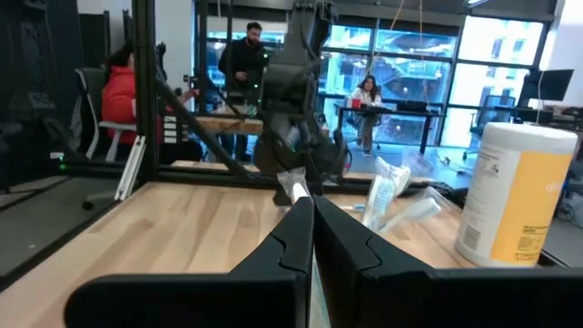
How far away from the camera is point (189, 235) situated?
1.553 ft

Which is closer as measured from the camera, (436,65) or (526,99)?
(526,99)

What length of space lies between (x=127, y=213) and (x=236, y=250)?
0.228 metres

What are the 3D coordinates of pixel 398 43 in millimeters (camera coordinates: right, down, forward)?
(1602, -1740, 4360)

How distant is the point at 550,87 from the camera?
3.346 metres

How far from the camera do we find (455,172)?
376.7cm

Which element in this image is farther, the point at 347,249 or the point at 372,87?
the point at 372,87

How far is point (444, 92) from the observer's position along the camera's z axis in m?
4.497

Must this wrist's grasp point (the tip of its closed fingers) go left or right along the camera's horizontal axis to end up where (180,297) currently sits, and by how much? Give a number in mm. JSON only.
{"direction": "left", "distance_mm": 24}

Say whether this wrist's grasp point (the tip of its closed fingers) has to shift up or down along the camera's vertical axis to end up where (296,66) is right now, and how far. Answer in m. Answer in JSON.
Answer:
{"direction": "up", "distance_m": 0.159}

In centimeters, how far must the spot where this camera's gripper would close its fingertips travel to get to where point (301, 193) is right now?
15.3

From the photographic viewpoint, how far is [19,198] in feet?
7.694

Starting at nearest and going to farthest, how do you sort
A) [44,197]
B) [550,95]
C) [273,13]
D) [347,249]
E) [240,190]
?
1. [347,249]
2. [240,190]
3. [44,197]
4. [550,95]
5. [273,13]

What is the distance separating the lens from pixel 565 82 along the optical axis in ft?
10.569

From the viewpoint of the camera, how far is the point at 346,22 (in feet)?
14.156

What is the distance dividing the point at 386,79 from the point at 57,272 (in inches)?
183.60

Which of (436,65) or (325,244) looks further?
(436,65)

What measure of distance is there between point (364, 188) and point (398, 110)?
3827 mm

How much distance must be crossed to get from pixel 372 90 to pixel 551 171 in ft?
13.502

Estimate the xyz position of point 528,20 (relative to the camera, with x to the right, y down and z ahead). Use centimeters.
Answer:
(345.6, -203.3, 424.9)

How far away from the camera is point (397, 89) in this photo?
14.713ft

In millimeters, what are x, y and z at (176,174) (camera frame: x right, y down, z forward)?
(-268, 31, 698)

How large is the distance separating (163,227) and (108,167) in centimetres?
32.8

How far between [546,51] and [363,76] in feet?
8.629

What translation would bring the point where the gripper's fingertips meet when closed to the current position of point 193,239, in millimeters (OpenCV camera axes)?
(-161, 103, 353)

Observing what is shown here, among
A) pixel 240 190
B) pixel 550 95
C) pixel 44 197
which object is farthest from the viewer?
pixel 550 95

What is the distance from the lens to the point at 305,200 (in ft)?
0.332
